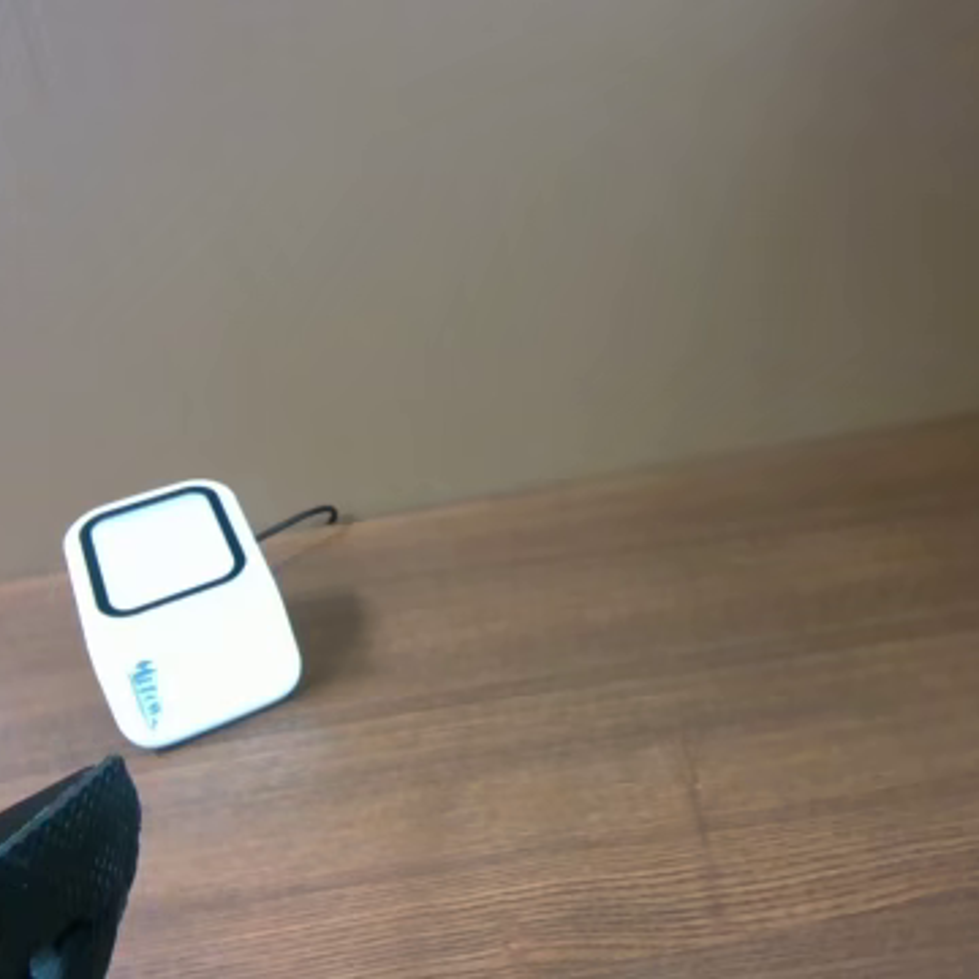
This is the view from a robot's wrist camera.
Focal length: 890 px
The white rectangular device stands 87 millimeters high.
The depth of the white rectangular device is 422 millimeters.
